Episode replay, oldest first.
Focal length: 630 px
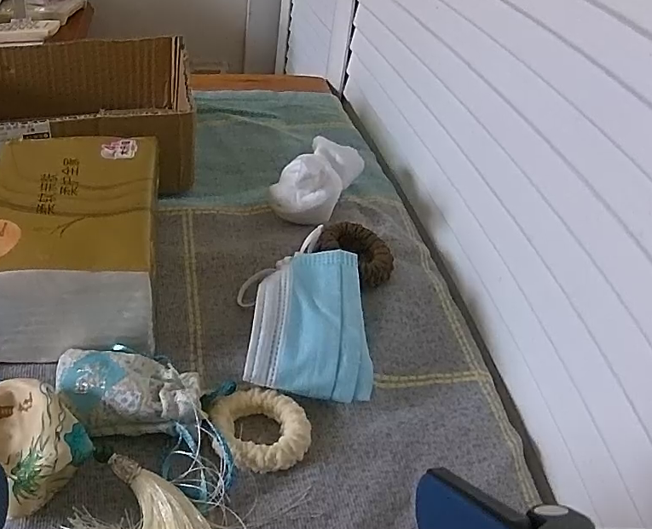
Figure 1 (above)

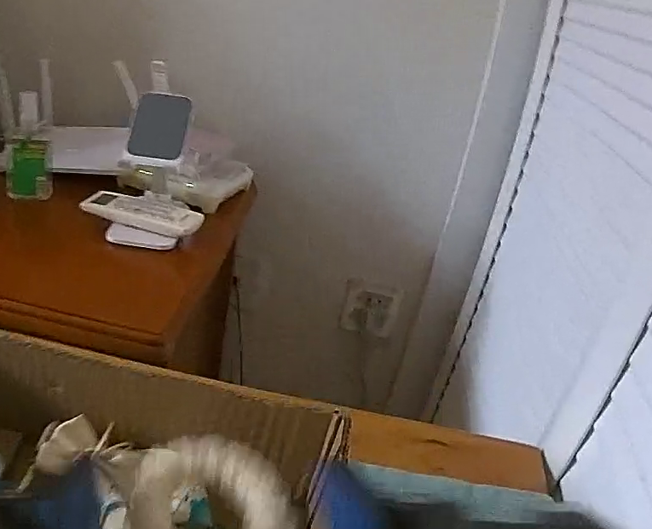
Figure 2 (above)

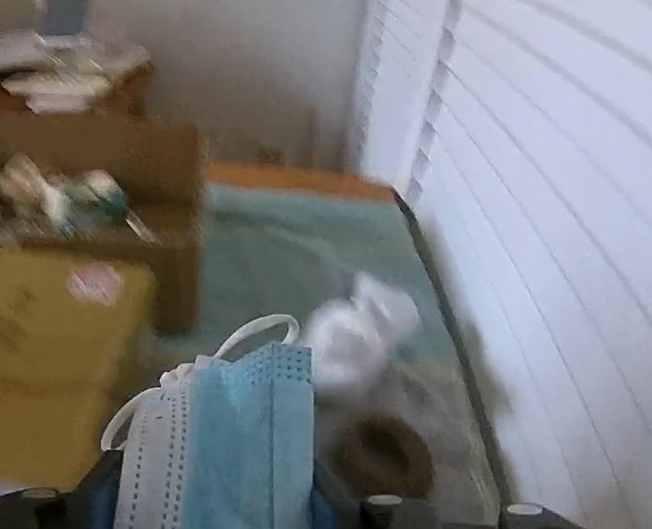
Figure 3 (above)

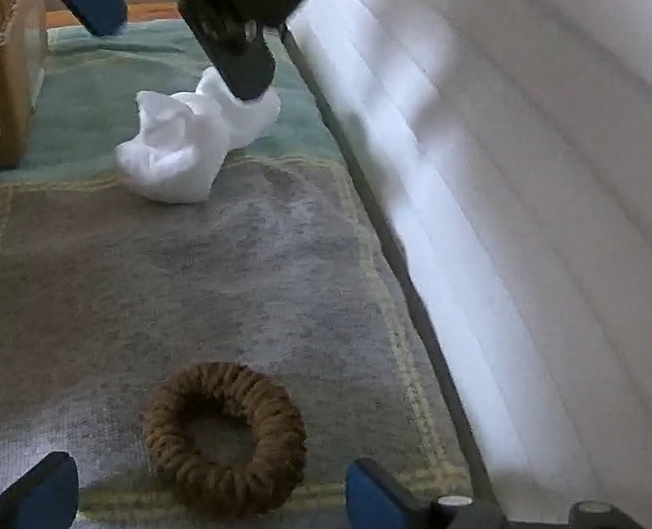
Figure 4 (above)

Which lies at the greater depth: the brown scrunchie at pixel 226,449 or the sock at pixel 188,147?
the sock

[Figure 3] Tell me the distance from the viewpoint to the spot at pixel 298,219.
453 millimetres

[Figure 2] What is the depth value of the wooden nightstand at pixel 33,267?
572 millimetres

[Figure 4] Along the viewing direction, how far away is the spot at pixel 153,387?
183 millimetres

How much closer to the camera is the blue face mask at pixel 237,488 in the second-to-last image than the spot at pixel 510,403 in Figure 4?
64 millimetres

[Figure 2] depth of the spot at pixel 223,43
811 millimetres

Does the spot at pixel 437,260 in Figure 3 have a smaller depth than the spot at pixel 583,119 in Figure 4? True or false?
false

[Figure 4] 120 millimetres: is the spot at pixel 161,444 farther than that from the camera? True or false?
true

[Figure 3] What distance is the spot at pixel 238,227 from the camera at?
432 millimetres

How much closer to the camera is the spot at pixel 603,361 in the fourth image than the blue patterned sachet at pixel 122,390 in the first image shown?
119 millimetres

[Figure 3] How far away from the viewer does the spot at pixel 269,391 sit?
134 millimetres

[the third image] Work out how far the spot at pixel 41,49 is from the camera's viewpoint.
826 millimetres

